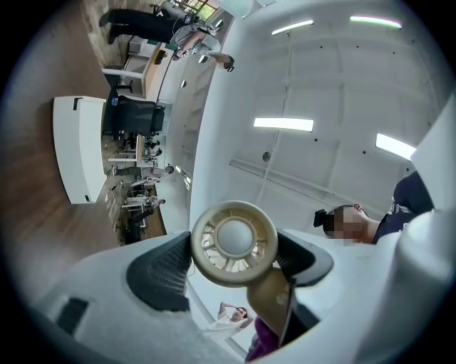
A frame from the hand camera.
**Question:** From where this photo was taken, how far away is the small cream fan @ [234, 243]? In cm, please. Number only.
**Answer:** 9.1

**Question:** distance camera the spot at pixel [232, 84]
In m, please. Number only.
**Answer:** 2.625

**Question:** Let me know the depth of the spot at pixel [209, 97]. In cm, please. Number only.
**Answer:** 243.1

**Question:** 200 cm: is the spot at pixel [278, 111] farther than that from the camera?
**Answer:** yes

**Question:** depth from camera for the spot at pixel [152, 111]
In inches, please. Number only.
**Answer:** 46.7

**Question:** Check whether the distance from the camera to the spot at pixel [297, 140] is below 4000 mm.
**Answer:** yes

